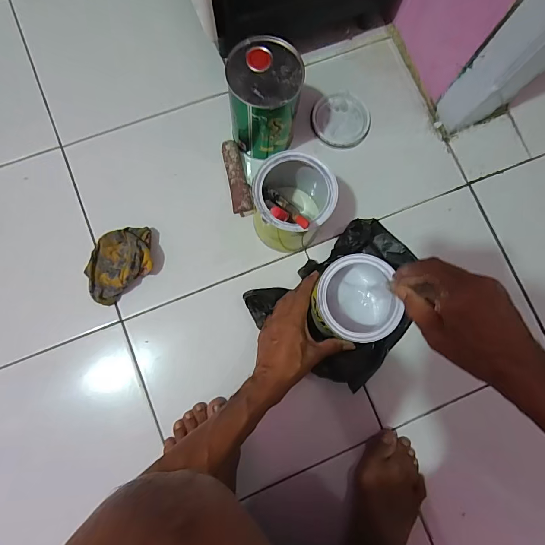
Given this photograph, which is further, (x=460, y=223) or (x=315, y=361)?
(x=460, y=223)

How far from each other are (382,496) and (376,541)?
0.163 feet

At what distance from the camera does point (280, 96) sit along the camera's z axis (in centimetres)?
43.3

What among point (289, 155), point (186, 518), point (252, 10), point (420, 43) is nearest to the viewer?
point (186, 518)

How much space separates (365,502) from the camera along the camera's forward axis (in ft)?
1.49

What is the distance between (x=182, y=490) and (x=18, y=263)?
0.59 m

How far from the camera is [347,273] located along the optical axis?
49.1 centimetres

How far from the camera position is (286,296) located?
0.49m

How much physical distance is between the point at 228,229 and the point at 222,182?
0.08 meters

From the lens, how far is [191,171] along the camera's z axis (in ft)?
1.91

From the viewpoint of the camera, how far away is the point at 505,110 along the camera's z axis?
23.54 inches

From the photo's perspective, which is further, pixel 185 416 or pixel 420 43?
pixel 420 43

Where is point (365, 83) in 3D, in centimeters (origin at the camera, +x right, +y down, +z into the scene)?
(15.9, -32.2, 59.3)

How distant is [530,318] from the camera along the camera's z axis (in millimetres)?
545

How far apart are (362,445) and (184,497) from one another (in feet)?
1.43

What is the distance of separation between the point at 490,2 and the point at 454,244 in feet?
1.04

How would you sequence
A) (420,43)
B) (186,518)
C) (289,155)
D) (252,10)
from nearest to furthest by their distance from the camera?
1. (186,518)
2. (289,155)
3. (252,10)
4. (420,43)

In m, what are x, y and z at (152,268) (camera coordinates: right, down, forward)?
(-0.177, -0.006, 0.511)

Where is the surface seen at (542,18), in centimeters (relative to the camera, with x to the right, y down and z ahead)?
(30.4, -28.6, 39.1)

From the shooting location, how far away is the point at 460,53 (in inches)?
19.93

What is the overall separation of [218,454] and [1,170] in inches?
20.33

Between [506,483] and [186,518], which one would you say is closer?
[186,518]

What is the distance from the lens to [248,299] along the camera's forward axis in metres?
0.50
